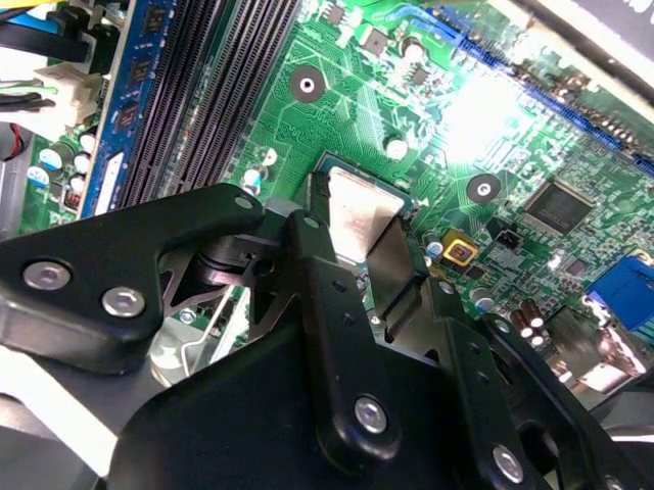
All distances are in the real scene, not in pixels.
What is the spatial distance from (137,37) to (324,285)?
8.4cm

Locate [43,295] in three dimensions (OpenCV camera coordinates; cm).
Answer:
(-4.3, 0.8, 6.1)

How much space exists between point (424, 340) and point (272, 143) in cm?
8.8

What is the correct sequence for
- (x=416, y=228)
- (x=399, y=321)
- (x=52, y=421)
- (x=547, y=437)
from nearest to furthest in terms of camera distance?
(x=52, y=421), (x=547, y=437), (x=399, y=321), (x=416, y=228)

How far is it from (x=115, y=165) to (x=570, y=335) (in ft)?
0.620

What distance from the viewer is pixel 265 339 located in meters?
0.078

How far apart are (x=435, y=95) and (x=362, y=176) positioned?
0.122ft

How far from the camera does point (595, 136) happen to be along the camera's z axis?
0.429ft

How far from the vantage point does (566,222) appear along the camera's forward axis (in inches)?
6.20

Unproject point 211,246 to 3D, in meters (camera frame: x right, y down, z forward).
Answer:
(-0.029, 0.001, 0.103)

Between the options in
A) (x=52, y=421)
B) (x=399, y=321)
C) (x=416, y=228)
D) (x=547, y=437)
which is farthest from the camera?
(x=416, y=228)

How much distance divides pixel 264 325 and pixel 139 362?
4.0 centimetres

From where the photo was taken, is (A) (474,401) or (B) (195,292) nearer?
(A) (474,401)

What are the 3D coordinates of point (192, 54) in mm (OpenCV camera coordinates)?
(-43, -61, 130)

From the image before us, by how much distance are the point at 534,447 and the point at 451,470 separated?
0.037 metres

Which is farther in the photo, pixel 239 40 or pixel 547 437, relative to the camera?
pixel 239 40

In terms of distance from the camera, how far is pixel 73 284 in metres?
0.065

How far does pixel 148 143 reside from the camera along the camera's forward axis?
0.144m

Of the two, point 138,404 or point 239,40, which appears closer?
point 138,404

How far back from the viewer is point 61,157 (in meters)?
0.146

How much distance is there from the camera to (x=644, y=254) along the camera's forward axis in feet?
0.531

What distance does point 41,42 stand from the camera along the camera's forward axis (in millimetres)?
102

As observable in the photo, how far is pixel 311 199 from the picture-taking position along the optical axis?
0.129m
